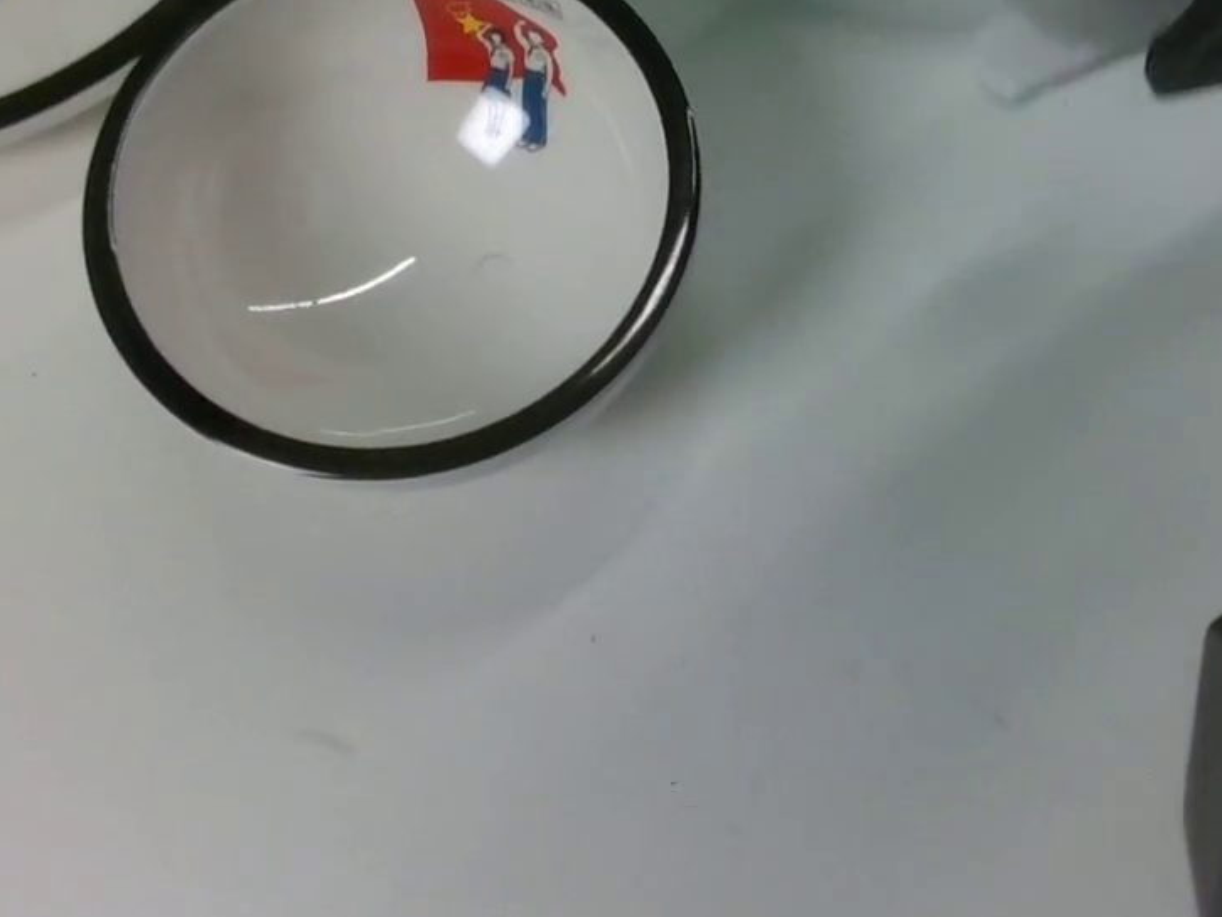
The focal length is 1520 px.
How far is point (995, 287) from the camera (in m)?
0.34
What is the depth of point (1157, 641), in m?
0.31
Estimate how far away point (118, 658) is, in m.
0.31
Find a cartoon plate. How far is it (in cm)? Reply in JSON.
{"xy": [398, 176], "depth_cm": 32.9}
